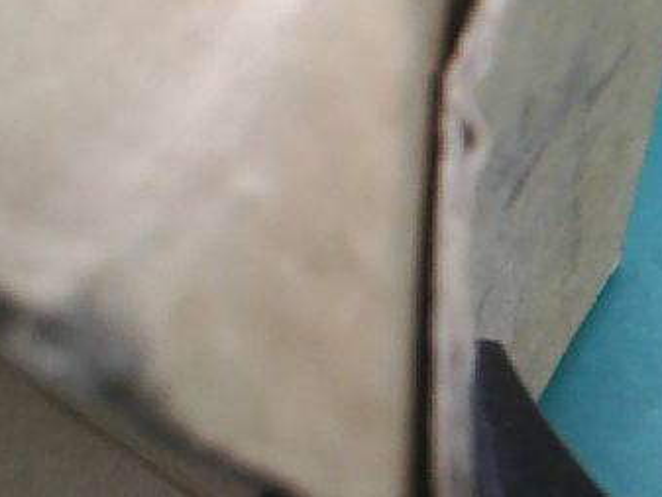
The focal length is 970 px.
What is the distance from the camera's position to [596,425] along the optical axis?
23.4cm

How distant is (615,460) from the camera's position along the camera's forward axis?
23.0cm

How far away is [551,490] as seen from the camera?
0.281 feet

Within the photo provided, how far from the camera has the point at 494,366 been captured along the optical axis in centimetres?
11.0
